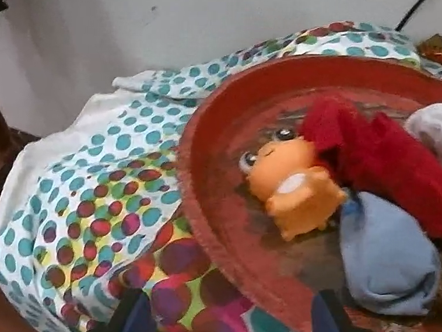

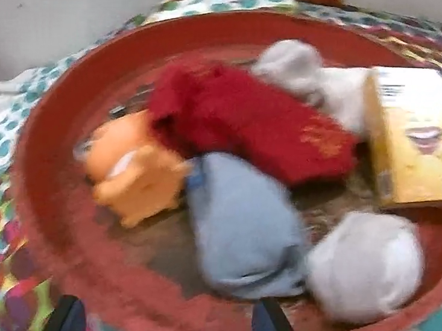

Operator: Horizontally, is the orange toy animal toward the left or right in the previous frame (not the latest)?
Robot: right
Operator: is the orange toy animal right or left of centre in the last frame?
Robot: left
